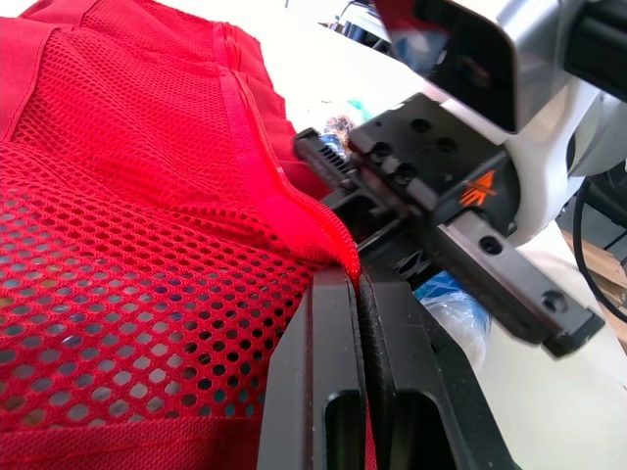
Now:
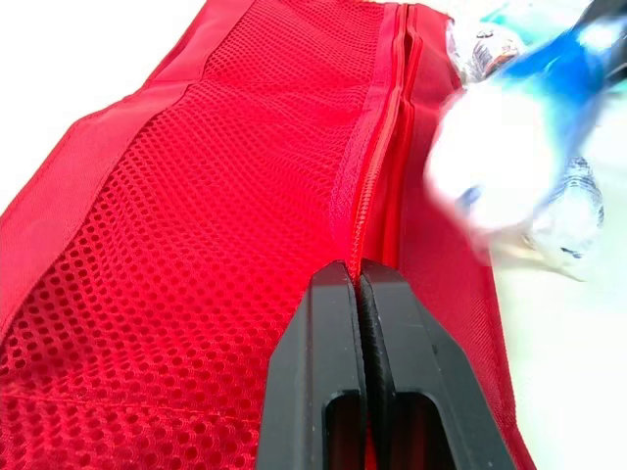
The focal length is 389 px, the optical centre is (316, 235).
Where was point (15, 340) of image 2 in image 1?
out of view
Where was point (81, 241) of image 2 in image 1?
out of view
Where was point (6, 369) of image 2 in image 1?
out of view
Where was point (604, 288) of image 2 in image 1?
hidden
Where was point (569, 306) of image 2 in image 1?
hidden
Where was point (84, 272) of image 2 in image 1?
out of view
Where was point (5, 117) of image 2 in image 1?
out of view
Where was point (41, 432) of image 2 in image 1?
out of view
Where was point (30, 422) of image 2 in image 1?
out of view
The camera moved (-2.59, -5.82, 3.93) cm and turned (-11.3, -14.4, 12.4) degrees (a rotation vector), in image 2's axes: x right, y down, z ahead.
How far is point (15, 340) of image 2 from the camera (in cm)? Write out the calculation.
In image 1: out of view, so can't triangulate
Depth by eye ≈ 10.2 cm
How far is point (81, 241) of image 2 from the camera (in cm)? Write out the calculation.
In image 1: out of view, so can't triangulate
Depth by eye ≈ 12.5 cm
